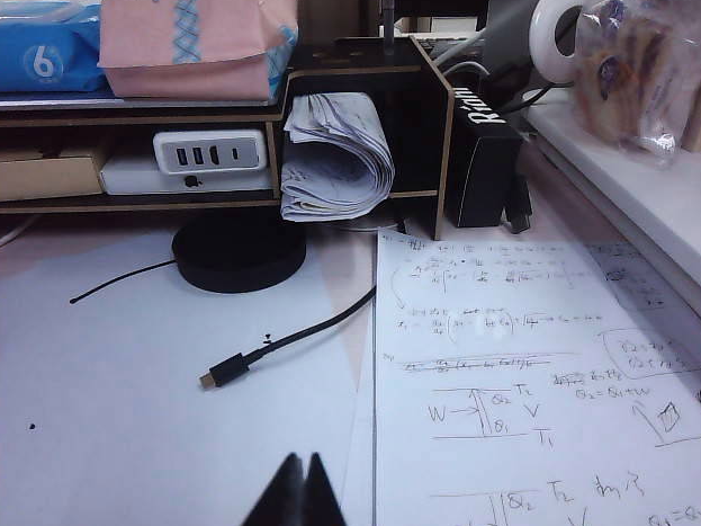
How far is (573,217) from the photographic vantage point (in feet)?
1.466

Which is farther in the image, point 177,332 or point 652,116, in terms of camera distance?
point 652,116

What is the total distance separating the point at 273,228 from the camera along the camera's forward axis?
0.403m

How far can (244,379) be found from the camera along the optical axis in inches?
11.56

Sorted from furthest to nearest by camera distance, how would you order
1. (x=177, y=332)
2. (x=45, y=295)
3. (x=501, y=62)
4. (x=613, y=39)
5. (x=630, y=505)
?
(x=501, y=62) → (x=613, y=39) → (x=45, y=295) → (x=177, y=332) → (x=630, y=505)

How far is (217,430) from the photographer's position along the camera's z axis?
0.264 m

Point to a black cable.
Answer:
[315, 329]

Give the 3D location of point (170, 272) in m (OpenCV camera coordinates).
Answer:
(-0.134, 0.007, 0.384)

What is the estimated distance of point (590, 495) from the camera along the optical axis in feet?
0.756

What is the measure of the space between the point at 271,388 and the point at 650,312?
25.0cm

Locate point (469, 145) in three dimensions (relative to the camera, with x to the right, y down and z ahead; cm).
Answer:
(9.3, -9.2, 40.0)

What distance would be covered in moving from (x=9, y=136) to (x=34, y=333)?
0.547 feet

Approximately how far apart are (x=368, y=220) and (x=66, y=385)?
0.842ft

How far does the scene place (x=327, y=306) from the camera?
34.7 centimetres

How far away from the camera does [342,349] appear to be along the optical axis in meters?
0.312

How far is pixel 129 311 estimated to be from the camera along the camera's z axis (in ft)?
1.134

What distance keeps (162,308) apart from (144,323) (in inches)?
0.69
